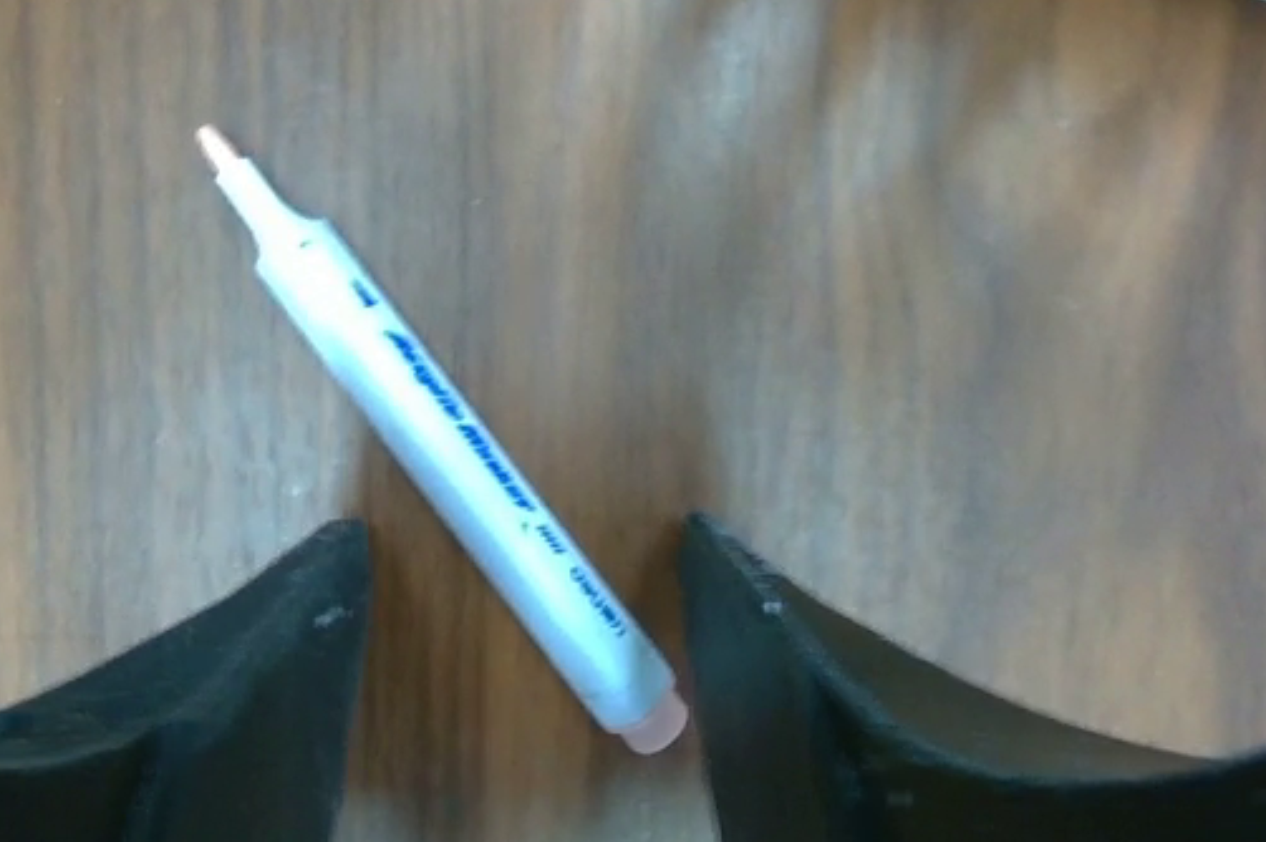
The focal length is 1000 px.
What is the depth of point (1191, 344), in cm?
15.3
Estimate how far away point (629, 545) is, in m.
0.153
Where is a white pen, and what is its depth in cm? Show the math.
Pixel: (316, 278)
Edge pixels: (202, 129), (670, 742)
Apparent size = √((670 - 202)² + (742 - 129)²) = 771 px
True size ≈ 11.8 cm
Distance = focal length × true size / apparent size = 1000 × 11.8 / 771 = 15.3 cm
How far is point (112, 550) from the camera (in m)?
0.153
